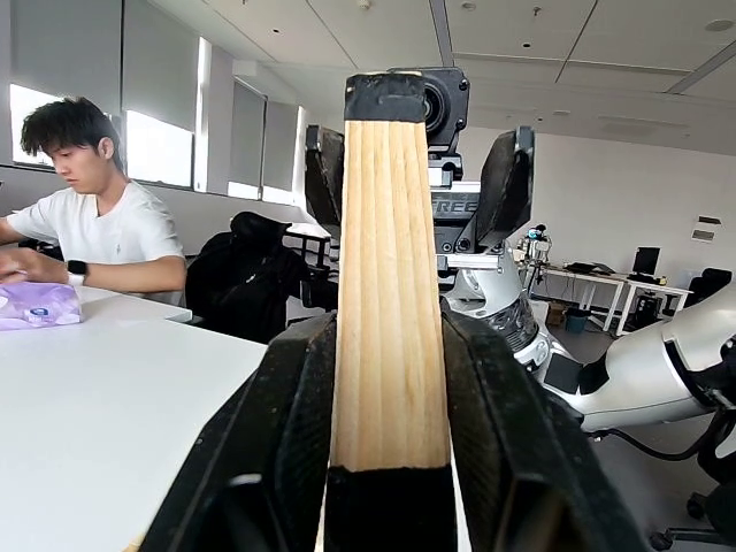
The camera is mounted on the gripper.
Hey, which is nearer the camera, point (5, 299) or point (61, 404)? Tell me briefly.
In the depth comparison of point (5, 299) and point (61, 404), the closer one is point (61, 404).

What's the camera depth reading for point (166, 339)? Tell me briefly.
The distance from the camera to point (166, 339) is 65.6 centimetres.

Which sits closer to the camera, point (346, 388) or point (121, 334), in this frame? Tell me briefly.
In the comparison between point (346, 388) and point (121, 334), the closer to the camera is point (346, 388).

Need the farther of point (370, 312) and point (115, 191) from the camera. Tell me briefly.
Checking point (370, 312) against point (115, 191), the farther from the camera turns out to be point (115, 191).

